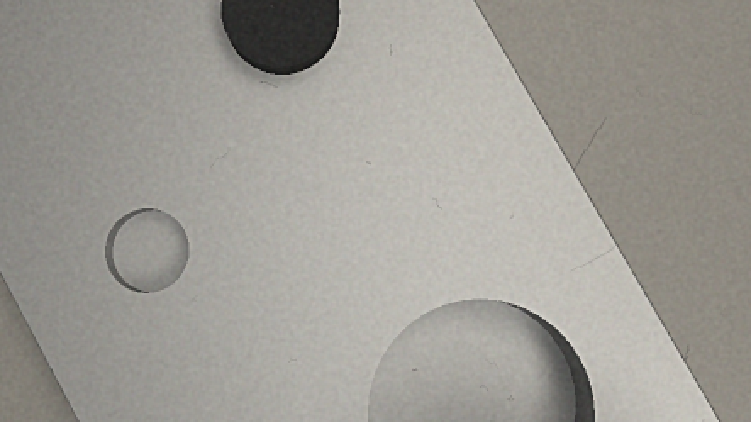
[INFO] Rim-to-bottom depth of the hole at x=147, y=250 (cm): 0.8
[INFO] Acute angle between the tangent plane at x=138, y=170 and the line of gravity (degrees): 90
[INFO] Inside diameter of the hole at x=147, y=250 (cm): 1.8
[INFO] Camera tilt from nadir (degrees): 3
